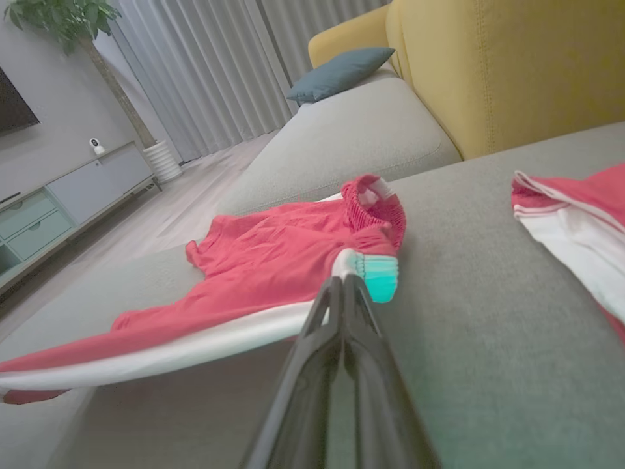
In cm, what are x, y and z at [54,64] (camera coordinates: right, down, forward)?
(-217.0, -142.7, 289.4)

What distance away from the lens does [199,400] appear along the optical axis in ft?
0.735

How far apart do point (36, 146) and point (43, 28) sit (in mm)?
1104

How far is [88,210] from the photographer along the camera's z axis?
2472 millimetres

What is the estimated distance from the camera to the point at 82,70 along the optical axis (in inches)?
123.63

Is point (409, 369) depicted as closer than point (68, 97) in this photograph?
Yes

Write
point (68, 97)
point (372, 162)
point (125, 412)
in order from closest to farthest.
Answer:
point (125, 412) → point (372, 162) → point (68, 97)

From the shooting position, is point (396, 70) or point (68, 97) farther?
point (68, 97)

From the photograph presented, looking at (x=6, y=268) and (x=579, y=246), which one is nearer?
(x=579, y=246)

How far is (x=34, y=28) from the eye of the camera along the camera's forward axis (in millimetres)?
2786

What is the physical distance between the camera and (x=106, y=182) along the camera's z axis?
8.794 feet

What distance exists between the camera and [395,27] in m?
1.511

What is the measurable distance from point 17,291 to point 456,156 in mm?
2741

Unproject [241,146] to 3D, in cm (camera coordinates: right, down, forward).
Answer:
(-77.9, -96.2, 370.9)

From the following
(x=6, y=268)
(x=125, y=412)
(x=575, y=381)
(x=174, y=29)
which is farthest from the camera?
(x=174, y=29)

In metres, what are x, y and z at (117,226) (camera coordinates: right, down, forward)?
(-1.522, -0.059, 2.636)

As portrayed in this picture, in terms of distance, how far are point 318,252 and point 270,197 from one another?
472 millimetres

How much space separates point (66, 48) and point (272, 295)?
3854mm

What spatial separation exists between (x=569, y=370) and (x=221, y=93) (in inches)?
162.76

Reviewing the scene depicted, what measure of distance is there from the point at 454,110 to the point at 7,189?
289.8 cm

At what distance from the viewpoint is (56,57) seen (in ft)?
9.598

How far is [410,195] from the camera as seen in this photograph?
35.9cm

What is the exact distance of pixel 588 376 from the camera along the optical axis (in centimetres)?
13.7
